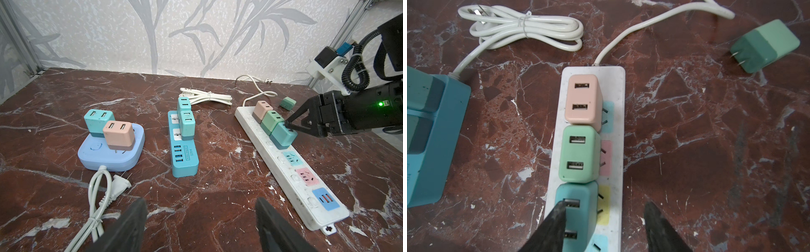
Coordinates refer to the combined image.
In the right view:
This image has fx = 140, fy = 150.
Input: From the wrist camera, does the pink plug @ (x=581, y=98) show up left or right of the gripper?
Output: left
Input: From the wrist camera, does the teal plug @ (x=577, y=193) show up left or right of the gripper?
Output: left
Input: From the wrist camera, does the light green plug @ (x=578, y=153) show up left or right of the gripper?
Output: left
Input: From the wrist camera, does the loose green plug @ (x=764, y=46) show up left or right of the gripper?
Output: right
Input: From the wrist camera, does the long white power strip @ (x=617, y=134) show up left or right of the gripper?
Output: right
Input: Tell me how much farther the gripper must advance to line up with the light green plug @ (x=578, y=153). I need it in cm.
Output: about 2.6 cm
